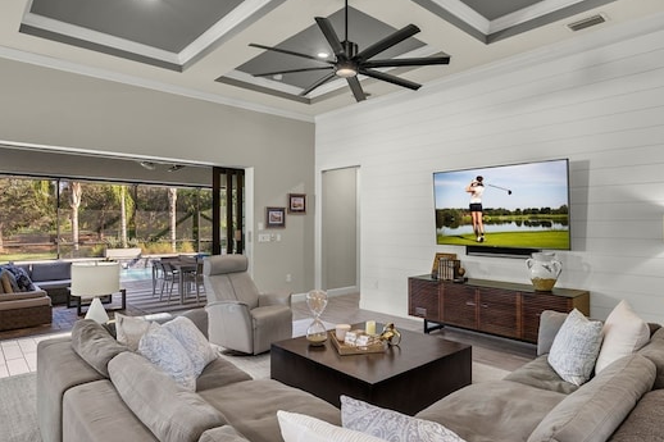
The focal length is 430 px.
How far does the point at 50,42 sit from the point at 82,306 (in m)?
4.07

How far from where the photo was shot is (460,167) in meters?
5.26

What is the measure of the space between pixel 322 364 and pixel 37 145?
14.1 feet

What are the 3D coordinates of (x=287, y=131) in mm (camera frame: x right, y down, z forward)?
(-722, -1477, 7093)

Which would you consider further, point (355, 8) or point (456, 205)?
point (456, 205)

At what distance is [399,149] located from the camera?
6.01 meters

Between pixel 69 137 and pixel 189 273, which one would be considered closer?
pixel 69 137

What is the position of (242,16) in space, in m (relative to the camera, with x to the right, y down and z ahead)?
(-0.84, -1.95, 4.11)

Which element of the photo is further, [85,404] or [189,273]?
[189,273]

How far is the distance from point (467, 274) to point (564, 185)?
1570 millimetres

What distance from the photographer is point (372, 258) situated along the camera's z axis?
639 centimetres

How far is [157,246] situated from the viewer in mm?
10963

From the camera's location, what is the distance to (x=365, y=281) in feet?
21.3

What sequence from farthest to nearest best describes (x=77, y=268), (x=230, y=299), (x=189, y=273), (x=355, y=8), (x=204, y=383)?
1. (x=189, y=273)
2. (x=230, y=299)
3. (x=355, y=8)
4. (x=77, y=268)
5. (x=204, y=383)

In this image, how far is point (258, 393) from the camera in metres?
2.29

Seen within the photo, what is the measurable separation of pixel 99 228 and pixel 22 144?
5592 millimetres

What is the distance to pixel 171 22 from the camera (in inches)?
173

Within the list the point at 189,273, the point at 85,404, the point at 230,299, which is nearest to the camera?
the point at 85,404

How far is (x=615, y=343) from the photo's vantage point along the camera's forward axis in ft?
7.48

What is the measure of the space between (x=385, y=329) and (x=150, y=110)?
4.30 meters

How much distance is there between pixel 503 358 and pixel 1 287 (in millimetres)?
5883

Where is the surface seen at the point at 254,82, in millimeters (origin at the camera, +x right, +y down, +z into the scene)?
(-1077, -1932, 6030)

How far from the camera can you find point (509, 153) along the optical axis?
15.8ft
